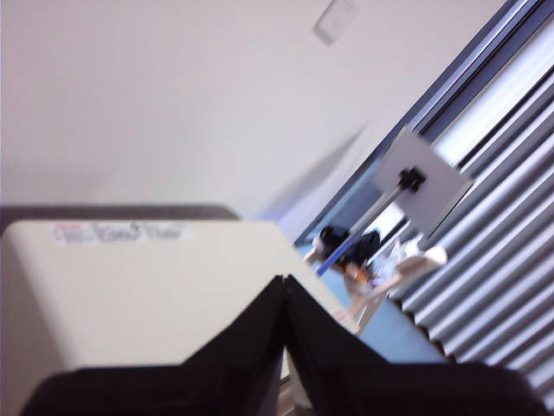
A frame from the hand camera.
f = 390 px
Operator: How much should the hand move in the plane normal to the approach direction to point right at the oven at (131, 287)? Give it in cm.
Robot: 13.7 centimetres to the left / 11.8 centimetres down
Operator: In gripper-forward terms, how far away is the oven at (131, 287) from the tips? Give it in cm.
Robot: 20.1 centimetres
